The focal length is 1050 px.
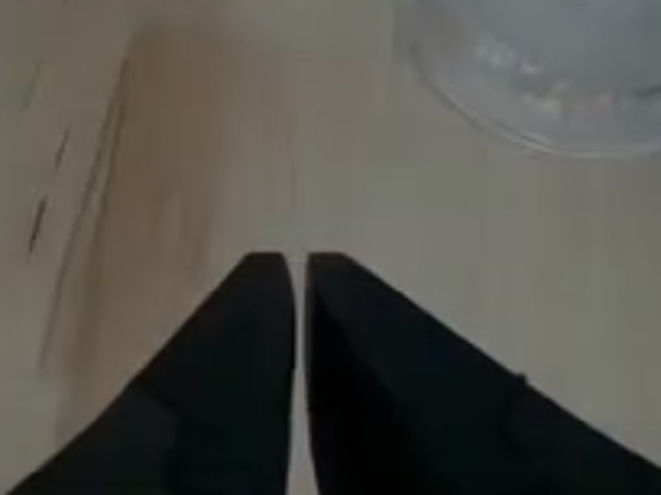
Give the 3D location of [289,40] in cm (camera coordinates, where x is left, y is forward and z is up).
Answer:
(0.8, 20.3, 4.1)

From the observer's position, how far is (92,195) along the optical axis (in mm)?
180

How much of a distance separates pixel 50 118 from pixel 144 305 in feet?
0.133

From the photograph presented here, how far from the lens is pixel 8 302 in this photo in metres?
0.169

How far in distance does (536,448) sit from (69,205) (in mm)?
126

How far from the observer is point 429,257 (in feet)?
0.611

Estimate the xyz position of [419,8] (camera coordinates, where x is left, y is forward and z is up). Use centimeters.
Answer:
(-1.8, 21.1, 4.8)

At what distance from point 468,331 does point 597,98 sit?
5.1 centimetres

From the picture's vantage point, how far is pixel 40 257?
17.3 cm

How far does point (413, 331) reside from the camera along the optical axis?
0.288 feet

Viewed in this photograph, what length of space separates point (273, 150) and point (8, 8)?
0.060m

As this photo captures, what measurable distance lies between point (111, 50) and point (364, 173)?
0.053 meters

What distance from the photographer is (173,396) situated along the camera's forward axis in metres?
0.074

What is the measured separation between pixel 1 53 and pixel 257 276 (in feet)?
0.370

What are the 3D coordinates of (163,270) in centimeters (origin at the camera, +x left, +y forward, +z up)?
(2.8, 17.6, -0.4)

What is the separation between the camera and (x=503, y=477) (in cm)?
6.6

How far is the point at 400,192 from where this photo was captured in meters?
0.191

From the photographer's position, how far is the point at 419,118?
0.654 feet
